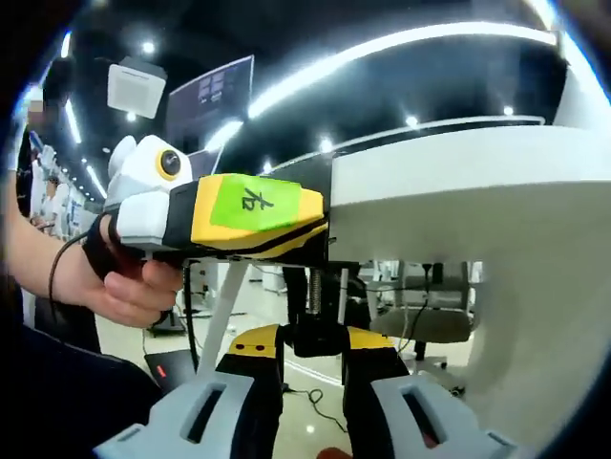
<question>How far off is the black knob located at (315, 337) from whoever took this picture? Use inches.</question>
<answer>Somewhere near 4.0 inches.</answer>
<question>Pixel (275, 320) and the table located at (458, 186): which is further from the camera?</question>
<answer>Pixel (275, 320) is further.</answer>
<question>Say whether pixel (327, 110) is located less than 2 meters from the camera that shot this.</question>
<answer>No.</answer>
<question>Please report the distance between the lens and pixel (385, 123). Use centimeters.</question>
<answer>Pixel (385, 123) sits about 286.9 centimeters away.</answer>
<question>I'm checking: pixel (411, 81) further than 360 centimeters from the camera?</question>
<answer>No.</answer>
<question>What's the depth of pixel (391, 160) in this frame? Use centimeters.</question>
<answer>That's 7.6 centimeters.</answer>
